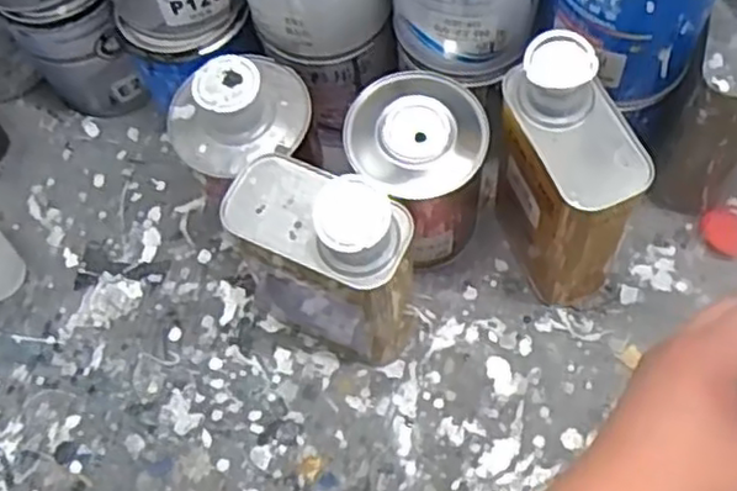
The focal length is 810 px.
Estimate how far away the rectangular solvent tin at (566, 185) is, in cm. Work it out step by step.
Opposite edges: (503, 78), (606, 277)
Real size ~ 16.0 cm
Apparent size = sqrt((606 - 503)**2 + (277 - 78)**2) = 224 px
Distance from the camera = focal length * real size / apparent size = 810 * 16.0 / 224 = 57.9 cm
